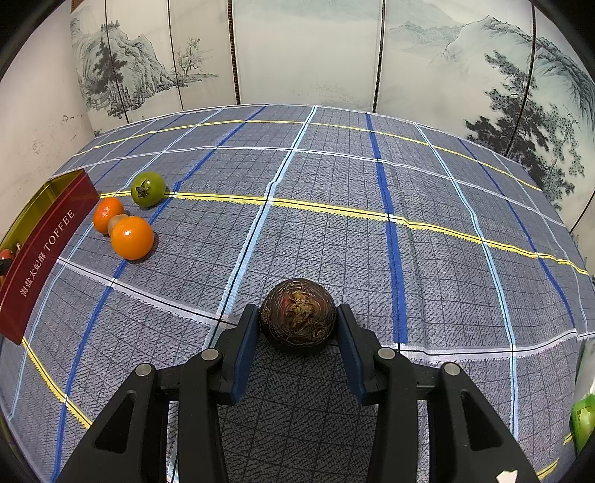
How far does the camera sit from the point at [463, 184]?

23 centimetres.

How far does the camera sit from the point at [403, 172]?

23 centimetres.

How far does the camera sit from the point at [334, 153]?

25 centimetres.

